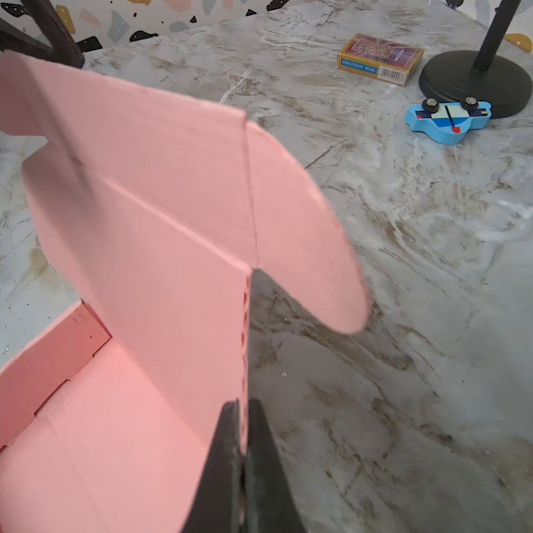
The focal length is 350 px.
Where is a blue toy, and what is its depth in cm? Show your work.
Pixel: (443, 121)
Edge pixels: (447, 103), (448, 144)
Size in the image = sqrt((448 - 447)^2 + (144 - 103)^2) = 41 px
Real size ≈ 4.3 cm
Depth = focal length * real size / size in the image = 350 * 4.3 / 41 = 36.7 cm
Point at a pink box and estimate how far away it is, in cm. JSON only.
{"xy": [172, 201], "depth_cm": 10.5}
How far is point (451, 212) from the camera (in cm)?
30.0
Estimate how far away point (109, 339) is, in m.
0.247
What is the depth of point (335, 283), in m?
0.071
